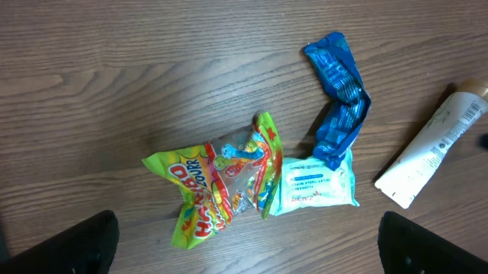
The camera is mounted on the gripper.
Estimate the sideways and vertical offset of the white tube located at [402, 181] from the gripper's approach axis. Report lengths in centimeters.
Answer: 23.7 cm to the right, 15.1 cm down
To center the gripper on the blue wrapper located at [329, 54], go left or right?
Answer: right
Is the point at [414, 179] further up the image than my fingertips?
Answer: yes
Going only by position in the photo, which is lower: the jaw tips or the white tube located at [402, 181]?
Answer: the jaw tips
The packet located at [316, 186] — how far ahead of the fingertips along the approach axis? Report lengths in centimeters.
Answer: ~19.9 cm
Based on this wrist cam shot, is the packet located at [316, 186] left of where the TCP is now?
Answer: no
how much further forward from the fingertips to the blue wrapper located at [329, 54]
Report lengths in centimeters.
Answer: ~26.1 cm
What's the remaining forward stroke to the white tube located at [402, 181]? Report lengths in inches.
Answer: ~9.2 in
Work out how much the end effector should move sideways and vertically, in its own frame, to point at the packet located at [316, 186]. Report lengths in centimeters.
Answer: 9.5 cm to the right, 13.2 cm down
